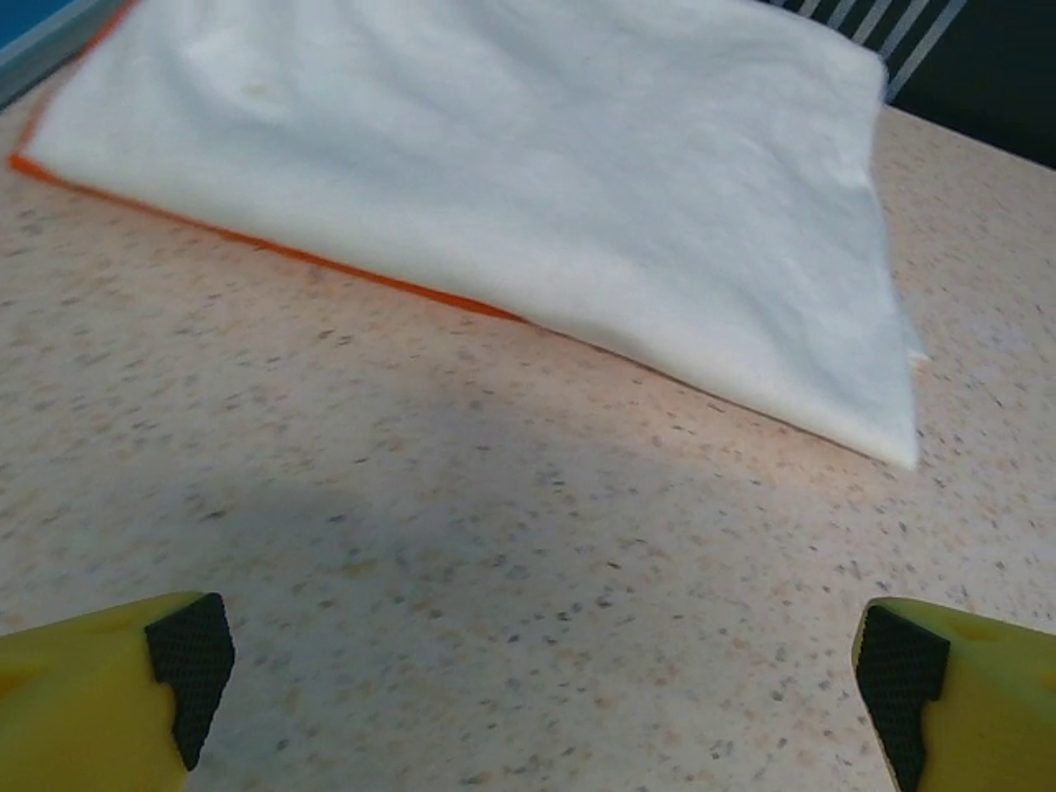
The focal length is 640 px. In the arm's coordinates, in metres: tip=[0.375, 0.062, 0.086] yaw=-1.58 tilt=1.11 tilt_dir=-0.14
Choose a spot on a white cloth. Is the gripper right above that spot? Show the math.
White cloth: at (632, 174)
Where the gripper would land: (454, 714)
Gap right in the image ≈ 0.041 m
Gap up in the image ≈ 0.165 m
Image right, in the arm's axes = (cos(yaw), sin(yaw)) = (cos(-1.58), sin(-1.58)) = (-0.009, -1.000)
Image up, in the arm's axes = (-sin(yaw), cos(yaw)) = (1.000, -0.009)
Move = gap right · image right + gap up · image up = 0.041 · (-0.009, -1.000) + 0.165 · (1.000, -0.009) = (0.165, -0.042) m
Target = tip + move = (0.375, 0.062) + (0.165, -0.042) = (0.540, 0.020) m
Distance to move = √(0.165² + (-0.042)²) = 0.170 m
Lined up (within 0.02 m)? 0.170 ≥ 0.02, so no
